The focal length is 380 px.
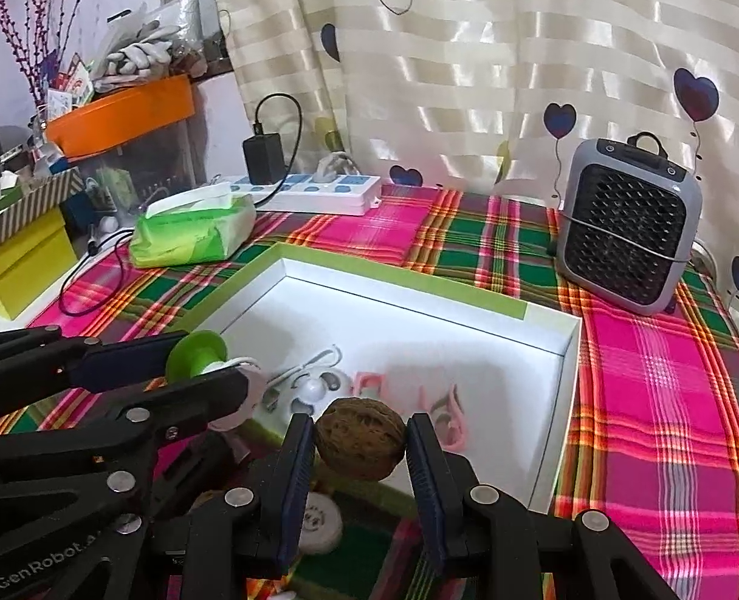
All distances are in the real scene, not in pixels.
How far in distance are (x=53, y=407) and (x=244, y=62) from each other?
1.630ft

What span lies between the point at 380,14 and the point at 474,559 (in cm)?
47.8

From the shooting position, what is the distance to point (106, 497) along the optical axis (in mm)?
59

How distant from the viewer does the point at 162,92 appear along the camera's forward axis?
43.4cm

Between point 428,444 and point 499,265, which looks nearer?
point 428,444

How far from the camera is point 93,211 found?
20.11 inches

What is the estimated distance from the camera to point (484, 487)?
7.6 cm

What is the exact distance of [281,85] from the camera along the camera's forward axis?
45.1 cm

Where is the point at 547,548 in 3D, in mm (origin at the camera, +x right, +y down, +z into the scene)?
(38, 51, 59)

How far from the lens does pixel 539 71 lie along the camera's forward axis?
32.3 centimetres

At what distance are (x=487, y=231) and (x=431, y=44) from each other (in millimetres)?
235

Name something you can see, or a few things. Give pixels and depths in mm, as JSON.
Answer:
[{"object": "plaid tablecloth", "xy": [657, 361], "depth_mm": 222}, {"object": "small white round toy", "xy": [321, 388], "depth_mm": 195}, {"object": "brown walnut", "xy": [360, 438], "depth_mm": 106}, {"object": "white round disc", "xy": [319, 522], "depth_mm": 140}]

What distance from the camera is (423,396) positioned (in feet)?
0.647

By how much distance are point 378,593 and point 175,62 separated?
2.176 ft

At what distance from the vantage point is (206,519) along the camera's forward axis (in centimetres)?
6.4

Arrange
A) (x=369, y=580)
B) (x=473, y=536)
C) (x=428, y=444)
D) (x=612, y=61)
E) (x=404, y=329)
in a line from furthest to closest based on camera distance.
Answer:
(x=612, y=61) → (x=404, y=329) → (x=369, y=580) → (x=428, y=444) → (x=473, y=536)

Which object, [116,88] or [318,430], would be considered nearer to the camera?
[318,430]

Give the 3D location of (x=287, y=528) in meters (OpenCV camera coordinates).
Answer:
(-0.017, 0.049, 0.068)
